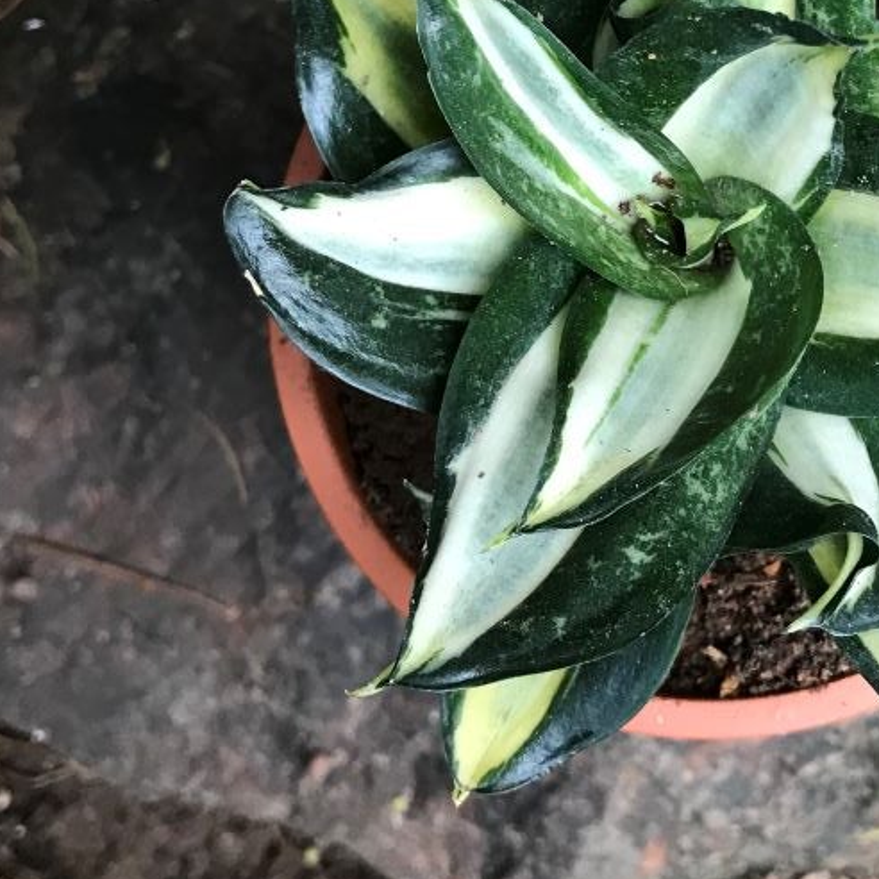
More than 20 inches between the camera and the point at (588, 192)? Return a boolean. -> false
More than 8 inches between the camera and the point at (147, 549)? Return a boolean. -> true
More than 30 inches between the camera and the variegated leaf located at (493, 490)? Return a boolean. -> false
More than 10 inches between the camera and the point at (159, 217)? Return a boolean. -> true
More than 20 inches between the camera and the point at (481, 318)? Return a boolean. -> false
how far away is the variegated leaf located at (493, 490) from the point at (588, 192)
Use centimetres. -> 5.1 centimetres
